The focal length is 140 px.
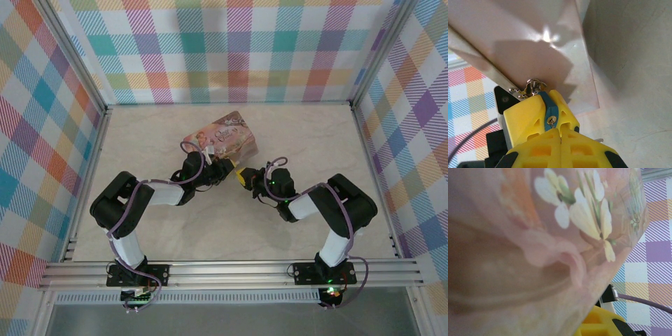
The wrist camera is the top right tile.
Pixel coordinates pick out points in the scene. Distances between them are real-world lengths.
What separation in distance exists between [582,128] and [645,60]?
1.481 ft

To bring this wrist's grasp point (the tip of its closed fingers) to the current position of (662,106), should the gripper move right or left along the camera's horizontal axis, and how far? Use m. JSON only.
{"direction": "right", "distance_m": 0.096}

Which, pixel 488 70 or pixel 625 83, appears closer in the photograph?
pixel 488 70

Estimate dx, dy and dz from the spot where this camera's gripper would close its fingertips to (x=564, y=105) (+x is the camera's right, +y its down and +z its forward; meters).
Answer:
(0.004, -0.017, 0.021)

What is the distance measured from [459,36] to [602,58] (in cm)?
19.0

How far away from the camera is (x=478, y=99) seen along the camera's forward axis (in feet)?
2.39

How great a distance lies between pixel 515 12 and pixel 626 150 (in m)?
0.25

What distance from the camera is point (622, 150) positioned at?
238 millimetres

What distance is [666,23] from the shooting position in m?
0.10

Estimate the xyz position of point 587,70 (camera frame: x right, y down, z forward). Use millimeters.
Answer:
(30, -14, 141)

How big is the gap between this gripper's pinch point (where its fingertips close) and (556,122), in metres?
0.02

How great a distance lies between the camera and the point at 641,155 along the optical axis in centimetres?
18.3

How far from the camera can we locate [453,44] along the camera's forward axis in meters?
0.09

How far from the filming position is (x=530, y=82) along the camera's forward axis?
0.447ft

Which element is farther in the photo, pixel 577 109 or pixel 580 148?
pixel 577 109

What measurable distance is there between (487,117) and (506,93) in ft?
2.01

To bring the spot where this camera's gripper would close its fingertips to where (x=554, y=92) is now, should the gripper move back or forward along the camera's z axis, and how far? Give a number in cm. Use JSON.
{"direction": "forward", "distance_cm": 2.4}

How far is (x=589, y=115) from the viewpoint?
0.38 meters

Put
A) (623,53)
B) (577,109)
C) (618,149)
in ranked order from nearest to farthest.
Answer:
(623,53)
(577,109)
(618,149)

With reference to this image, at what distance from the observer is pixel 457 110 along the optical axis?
71.0cm

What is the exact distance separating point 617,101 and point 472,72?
80.1 centimetres

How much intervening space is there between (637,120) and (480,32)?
190 millimetres

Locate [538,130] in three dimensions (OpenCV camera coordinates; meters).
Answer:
(-0.016, 0.037, 0.109)

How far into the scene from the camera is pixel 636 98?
0.534 ft

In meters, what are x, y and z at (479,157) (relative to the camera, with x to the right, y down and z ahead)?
(-0.382, 0.354, 0.662)

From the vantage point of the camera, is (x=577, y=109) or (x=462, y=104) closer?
(x=577, y=109)

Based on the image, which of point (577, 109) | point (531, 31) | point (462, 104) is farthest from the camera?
point (462, 104)
